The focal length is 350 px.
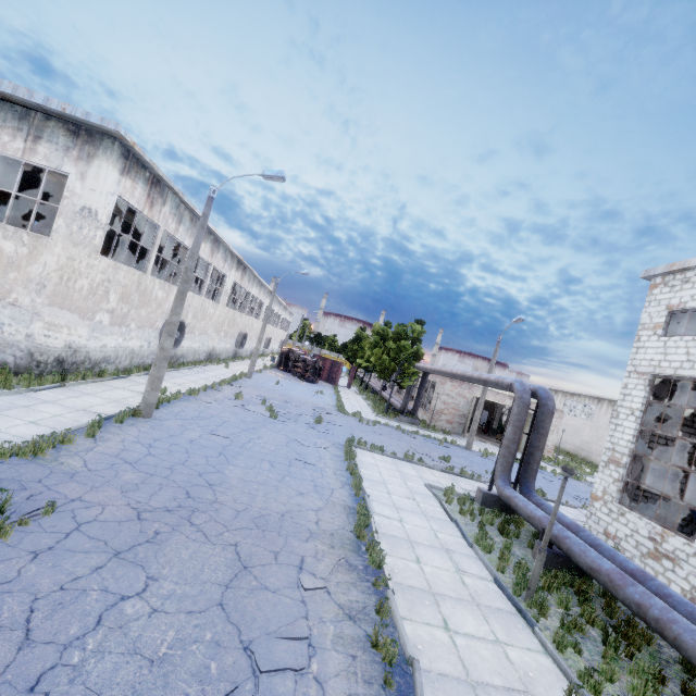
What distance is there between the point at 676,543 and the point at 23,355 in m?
23.6

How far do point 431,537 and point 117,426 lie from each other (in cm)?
1032

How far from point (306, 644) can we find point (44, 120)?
1899cm

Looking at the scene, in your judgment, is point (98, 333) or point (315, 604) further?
point (98, 333)

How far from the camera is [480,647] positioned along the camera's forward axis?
6184mm

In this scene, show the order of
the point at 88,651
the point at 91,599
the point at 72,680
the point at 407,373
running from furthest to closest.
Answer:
the point at 407,373, the point at 91,599, the point at 88,651, the point at 72,680

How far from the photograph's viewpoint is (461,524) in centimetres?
1155

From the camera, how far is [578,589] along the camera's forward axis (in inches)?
356

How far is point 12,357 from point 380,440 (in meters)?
17.2

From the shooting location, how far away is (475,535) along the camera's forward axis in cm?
1101

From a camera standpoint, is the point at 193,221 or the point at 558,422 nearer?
the point at 193,221

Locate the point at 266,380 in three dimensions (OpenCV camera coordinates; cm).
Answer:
(-746, 295, 3203)

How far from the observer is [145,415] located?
12750 mm

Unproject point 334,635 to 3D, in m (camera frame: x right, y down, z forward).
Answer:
(-0.22, 4.58, 5.54)

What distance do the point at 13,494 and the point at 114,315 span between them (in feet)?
39.0

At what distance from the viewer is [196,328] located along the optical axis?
27.0 metres

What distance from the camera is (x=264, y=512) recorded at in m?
8.64

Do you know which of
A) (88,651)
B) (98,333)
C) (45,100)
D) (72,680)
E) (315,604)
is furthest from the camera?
(98,333)

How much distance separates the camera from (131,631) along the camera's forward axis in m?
4.63

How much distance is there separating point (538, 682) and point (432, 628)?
1.80 meters

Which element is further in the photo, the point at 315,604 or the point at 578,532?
the point at 578,532

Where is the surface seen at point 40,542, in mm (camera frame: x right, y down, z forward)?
(-5011, 3166, 5676)

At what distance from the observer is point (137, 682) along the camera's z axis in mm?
4012
